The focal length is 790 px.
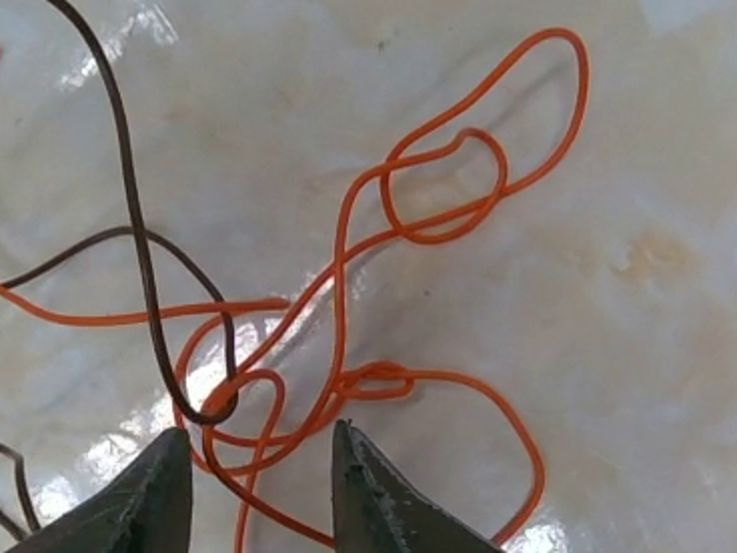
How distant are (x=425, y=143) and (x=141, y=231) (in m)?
0.066

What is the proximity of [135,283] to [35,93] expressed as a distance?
1.98 inches

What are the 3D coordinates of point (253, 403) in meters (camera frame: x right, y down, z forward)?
(-0.026, 0.028, 0.171)

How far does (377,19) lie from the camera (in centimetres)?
17.8

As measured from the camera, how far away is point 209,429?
0.171m

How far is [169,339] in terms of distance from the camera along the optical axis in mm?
172

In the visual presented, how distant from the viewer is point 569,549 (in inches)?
6.63

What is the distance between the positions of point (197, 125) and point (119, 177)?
0.021 meters

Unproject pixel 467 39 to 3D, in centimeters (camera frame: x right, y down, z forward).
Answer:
(2.1, -5.1, 17.7)

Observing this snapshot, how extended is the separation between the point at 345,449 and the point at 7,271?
0.096m

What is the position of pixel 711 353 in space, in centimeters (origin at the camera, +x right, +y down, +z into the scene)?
(7.2, 1.6, 17.2)

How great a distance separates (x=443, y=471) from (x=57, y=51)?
12.9 cm

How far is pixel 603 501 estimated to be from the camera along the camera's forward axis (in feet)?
0.555

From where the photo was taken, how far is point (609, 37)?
177mm

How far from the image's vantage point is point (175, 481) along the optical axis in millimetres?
115

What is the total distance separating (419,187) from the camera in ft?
0.574

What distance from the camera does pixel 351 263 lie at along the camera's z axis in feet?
0.569
